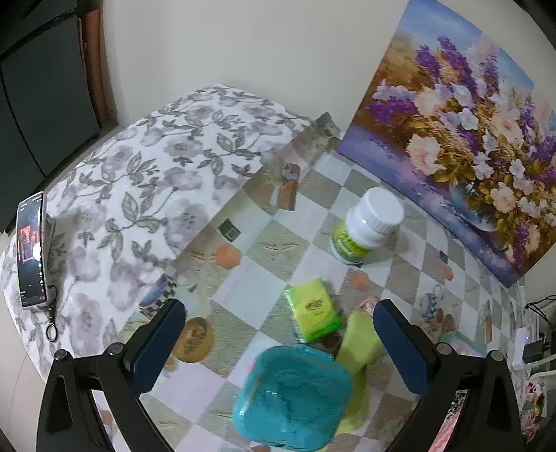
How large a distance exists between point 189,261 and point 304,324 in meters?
0.145

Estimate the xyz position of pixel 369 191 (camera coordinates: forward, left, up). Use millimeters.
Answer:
(229, -100, 38)

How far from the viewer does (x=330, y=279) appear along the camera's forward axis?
0.280 meters

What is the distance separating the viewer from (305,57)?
401 mm

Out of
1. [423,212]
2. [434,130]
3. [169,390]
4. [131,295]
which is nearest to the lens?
[169,390]

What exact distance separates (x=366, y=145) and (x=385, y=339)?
389 millimetres

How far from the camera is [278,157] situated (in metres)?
0.346

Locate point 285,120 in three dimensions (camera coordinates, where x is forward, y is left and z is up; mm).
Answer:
(457, -16, 233)

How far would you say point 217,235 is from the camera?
26.4cm

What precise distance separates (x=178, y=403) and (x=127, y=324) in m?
0.101

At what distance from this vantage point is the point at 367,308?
0.790ft

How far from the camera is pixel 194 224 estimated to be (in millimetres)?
285

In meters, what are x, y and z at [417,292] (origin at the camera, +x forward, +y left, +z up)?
(0.293, -0.221, -0.101)

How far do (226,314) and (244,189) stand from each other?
6.37 inches

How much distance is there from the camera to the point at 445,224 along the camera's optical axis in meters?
0.384

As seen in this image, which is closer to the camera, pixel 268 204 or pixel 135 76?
pixel 268 204

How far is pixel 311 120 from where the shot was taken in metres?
0.481

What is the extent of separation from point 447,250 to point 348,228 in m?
0.276

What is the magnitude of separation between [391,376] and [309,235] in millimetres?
231

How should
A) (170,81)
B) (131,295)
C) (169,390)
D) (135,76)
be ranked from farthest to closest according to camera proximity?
(135,76), (170,81), (131,295), (169,390)

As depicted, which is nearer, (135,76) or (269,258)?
(269,258)

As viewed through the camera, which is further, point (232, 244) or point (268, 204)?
point (268, 204)

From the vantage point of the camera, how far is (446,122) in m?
0.287
